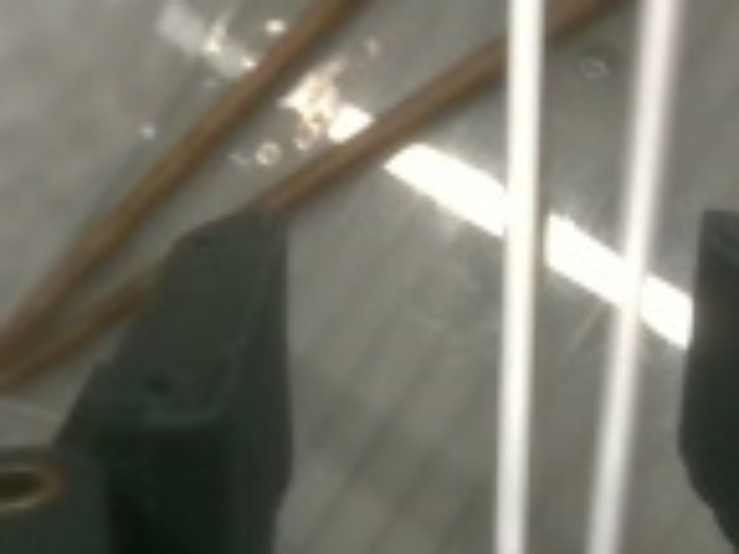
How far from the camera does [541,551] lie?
19.4cm

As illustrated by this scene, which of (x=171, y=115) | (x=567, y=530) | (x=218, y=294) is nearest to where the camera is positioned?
(x=218, y=294)

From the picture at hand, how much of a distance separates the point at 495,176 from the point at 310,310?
0.044 m

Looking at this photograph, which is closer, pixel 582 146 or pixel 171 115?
pixel 582 146

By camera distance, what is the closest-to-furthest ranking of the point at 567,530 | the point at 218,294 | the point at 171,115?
the point at 218,294 → the point at 567,530 → the point at 171,115

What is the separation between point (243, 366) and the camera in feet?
0.257

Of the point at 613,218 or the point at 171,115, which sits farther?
the point at 171,115

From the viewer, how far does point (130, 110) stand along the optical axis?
229mm

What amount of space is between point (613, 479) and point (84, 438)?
13.6 cm

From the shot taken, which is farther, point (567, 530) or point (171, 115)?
point (171, 115)

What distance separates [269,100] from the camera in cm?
22.8

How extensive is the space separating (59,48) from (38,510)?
0.152 meters

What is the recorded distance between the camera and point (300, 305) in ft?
0.710

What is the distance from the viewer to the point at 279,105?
22.8cm

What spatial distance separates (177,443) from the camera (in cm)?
7.0

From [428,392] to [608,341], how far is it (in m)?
0.034

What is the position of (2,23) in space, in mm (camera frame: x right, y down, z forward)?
(-62, -43, 188)

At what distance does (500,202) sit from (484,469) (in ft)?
0.164

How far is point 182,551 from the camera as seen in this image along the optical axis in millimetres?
71

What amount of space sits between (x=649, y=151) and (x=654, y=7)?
0.028 meters

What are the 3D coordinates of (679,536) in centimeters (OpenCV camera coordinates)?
(5.2, 4.4, 18.9)

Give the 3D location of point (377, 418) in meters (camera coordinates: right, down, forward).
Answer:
(0.001, 0.026, 0.207)

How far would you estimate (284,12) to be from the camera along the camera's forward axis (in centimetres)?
23.4
